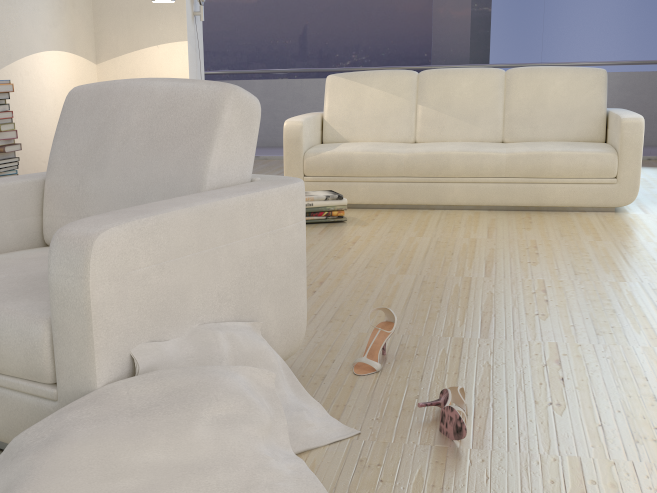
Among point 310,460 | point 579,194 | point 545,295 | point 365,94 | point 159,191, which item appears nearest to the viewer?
point 310,460

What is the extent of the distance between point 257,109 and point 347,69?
24.8 feet

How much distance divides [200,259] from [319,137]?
4.23 m

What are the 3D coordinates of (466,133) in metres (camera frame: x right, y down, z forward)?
(0.92, -0.75, 6.05)

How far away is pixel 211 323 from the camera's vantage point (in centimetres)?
212

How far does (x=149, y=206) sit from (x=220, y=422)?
534 mm

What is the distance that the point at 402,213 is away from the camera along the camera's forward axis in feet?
18.2

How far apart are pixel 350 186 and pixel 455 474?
386 centimetres

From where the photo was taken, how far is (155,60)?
637cm

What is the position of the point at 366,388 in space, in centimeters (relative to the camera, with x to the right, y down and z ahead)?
(11, 40, 249)

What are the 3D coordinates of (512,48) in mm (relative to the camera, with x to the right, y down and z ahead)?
(1683, -1814, 8425)

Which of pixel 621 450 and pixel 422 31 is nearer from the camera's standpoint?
pixel 621 450

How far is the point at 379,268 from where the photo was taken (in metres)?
4.01

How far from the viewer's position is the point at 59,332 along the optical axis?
1838mm

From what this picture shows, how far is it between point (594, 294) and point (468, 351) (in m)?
0.93

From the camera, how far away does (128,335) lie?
1.88 meters

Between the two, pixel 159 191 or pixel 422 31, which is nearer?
pixel 159 191

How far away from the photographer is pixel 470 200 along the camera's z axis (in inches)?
220

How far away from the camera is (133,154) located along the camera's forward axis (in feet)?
7.99

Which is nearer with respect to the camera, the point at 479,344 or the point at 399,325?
the point at 479,344

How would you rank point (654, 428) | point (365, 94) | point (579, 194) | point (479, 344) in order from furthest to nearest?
point (365, 94), point (579, 194), point (479, 344), point (654, 428)

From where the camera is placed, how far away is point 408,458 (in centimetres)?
204

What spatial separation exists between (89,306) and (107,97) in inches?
37.5
